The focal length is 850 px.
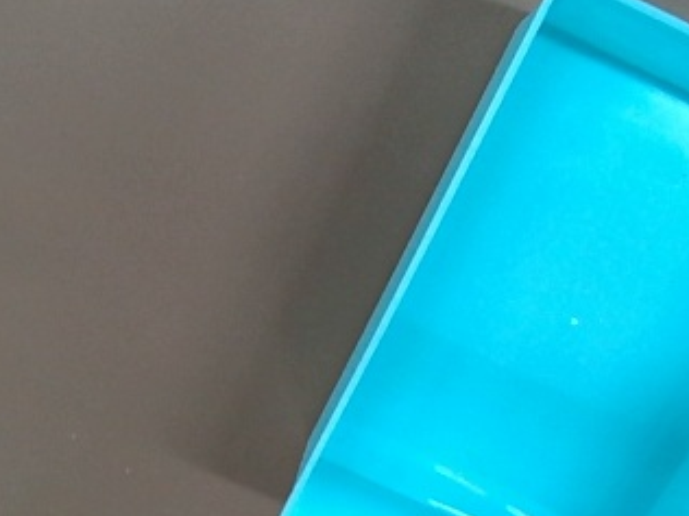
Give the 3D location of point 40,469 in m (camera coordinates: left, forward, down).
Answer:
(0.206, 0.550, 0.143)

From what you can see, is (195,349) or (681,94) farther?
(195,349)

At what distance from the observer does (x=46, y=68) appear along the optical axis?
0.495 meters

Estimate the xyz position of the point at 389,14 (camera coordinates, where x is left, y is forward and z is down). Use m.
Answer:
(-0.024, 0.488, -0.137)

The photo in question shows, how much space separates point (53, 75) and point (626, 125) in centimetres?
33.4

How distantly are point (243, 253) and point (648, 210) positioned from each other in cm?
24.1

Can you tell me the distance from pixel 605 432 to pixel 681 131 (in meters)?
0.187

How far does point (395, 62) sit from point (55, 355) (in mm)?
281

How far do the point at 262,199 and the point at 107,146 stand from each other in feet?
0.323

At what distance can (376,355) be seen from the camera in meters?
0.528

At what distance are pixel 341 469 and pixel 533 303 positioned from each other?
0.161 meters

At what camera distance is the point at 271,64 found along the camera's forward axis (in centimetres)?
49.4

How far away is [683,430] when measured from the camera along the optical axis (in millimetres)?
535

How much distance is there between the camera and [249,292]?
20.56 inches

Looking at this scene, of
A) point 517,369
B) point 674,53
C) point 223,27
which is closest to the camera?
point 674,53

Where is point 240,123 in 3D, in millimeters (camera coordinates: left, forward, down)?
(62, 501, -79)

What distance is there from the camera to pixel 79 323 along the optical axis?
52.8cm

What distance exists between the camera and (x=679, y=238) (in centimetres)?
51.1

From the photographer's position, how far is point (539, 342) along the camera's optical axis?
0.525m

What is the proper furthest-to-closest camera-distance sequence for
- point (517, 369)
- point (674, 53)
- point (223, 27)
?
point (517, 369)
point (223, 27)
point (674, 53)

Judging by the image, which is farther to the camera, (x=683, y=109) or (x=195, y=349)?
(x=195, y=349)

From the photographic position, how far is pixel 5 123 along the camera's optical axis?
501mm
